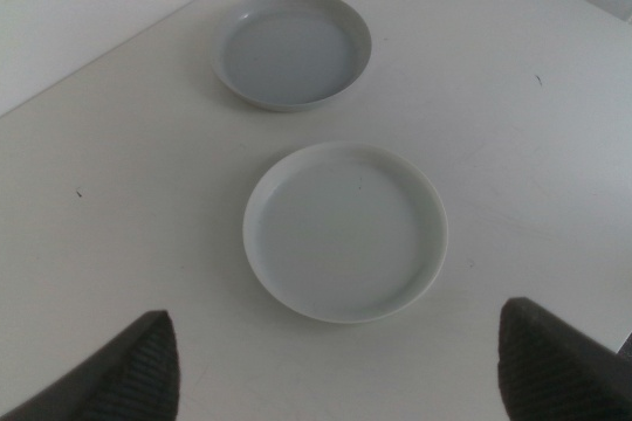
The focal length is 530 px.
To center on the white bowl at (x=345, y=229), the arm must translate right.
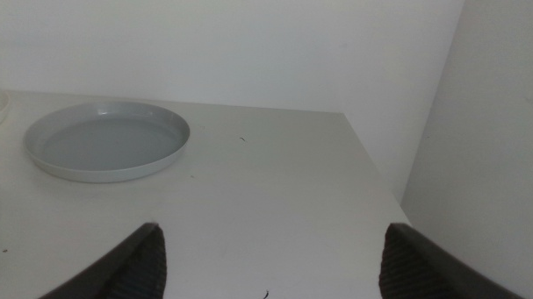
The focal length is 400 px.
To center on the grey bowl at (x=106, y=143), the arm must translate left.
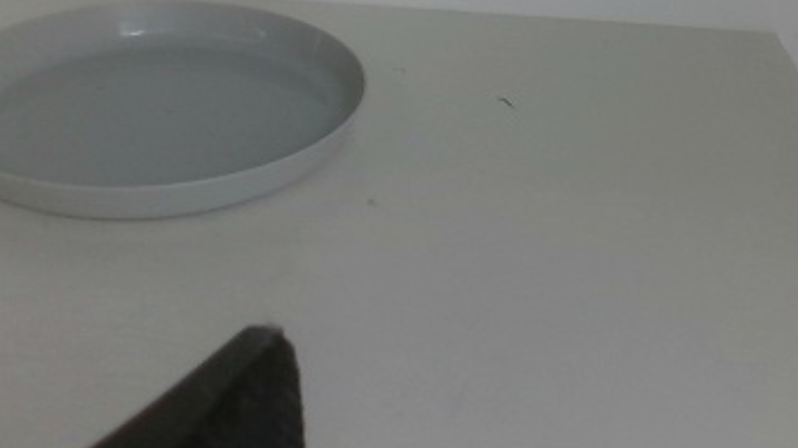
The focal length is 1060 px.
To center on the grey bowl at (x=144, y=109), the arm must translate left.
